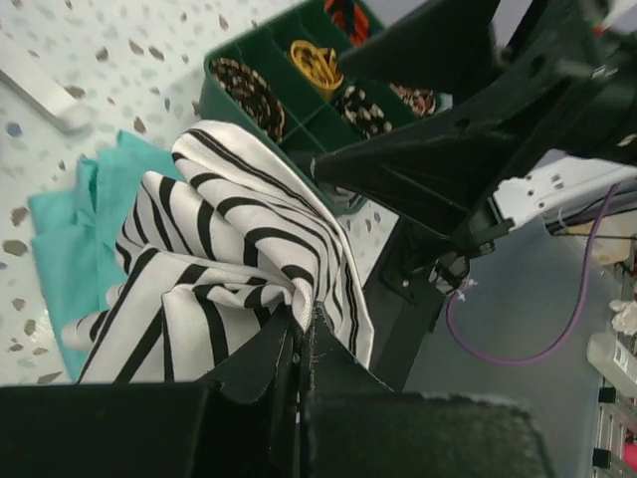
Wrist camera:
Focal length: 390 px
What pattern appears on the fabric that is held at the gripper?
Black and white stripes
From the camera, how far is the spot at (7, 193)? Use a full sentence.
The z-distance from the camera to the spot at (7, 193) is 0.36 m.
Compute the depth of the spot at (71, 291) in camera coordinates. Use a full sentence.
From where the picture was taken, the spot at (71, 291) is about 0.35 m away.
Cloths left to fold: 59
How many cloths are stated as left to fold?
There are 59 cloths left to fold.
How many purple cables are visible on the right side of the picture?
One purple cable
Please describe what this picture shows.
A robot gripper holds a striped black and white cloth above a speckled surface, beside a teal cloth and a green compartmented container of small items.
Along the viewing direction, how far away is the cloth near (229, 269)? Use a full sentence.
Measured from the camera, the cloth near (229, 269) is 0.15 m away.
